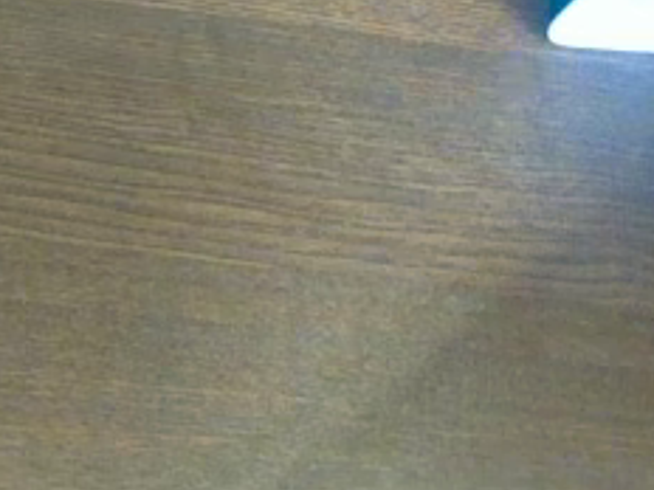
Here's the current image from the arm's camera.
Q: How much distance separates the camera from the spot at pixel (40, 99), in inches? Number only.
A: 14.3
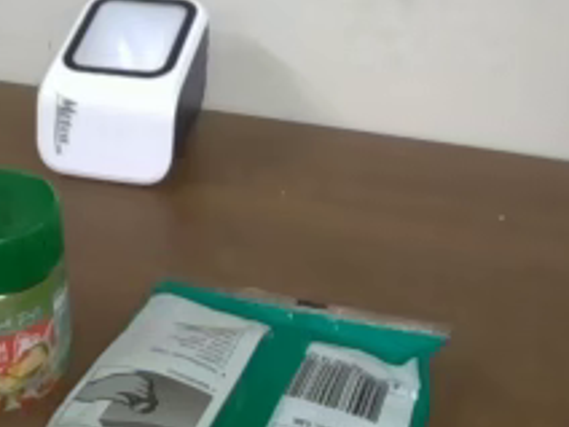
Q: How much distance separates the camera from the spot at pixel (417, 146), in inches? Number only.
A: 24.6
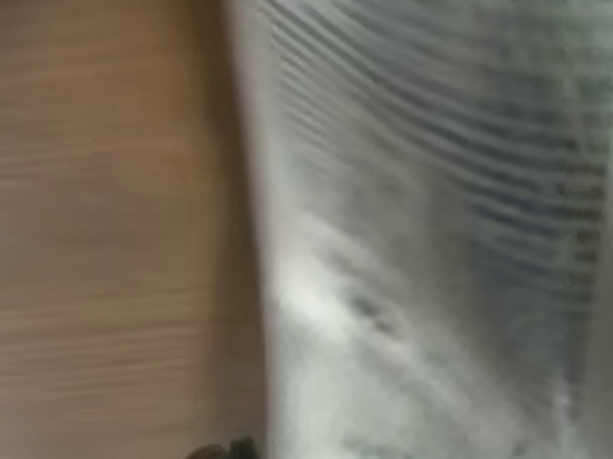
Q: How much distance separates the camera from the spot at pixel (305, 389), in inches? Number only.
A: 5.8
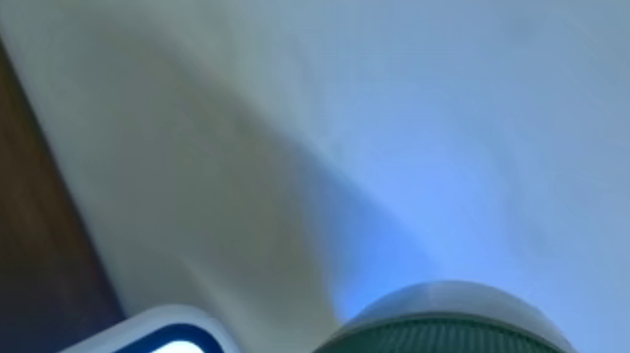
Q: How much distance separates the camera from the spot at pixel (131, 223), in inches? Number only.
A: 12.8
